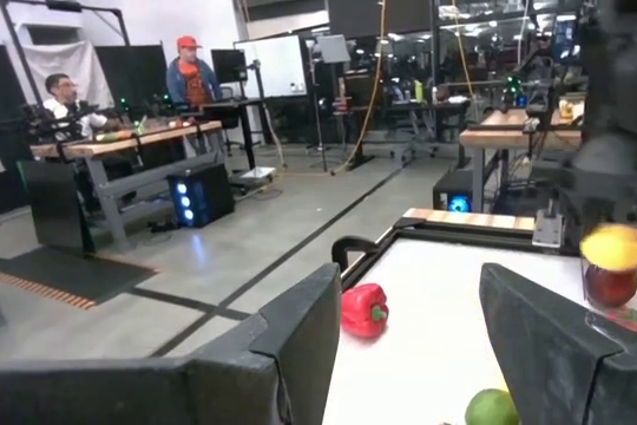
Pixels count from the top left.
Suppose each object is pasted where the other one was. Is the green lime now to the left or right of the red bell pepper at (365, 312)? left
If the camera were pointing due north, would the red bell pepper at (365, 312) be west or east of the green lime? west
